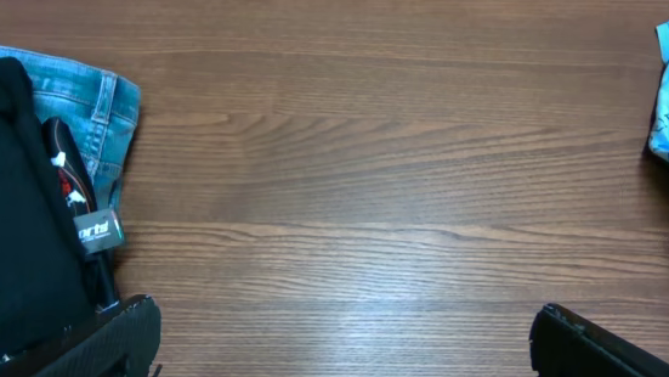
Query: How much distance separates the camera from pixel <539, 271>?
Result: 37.2 centimeters
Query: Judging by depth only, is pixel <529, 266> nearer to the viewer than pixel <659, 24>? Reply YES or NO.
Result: YES
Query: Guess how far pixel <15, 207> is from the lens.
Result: 25.3 centimeters
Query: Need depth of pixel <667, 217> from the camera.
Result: 40.3 centimeters
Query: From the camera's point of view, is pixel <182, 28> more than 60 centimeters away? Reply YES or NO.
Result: NO
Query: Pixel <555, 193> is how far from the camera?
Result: 40.7 centimeters
